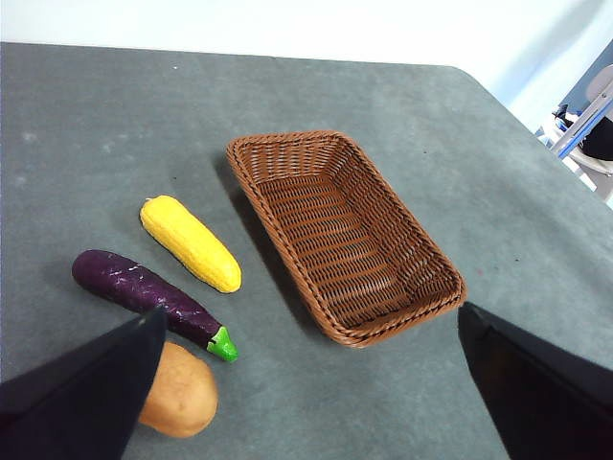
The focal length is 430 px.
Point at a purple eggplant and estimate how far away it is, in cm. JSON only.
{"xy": [109, 275], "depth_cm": 38.9}
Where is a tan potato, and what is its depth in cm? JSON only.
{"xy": [179, 407], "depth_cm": 32.4}
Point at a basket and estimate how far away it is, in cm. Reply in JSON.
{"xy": [371, 275], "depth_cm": 53.7}
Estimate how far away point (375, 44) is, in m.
0.92
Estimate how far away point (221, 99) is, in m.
0.69
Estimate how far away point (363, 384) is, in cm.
44.4
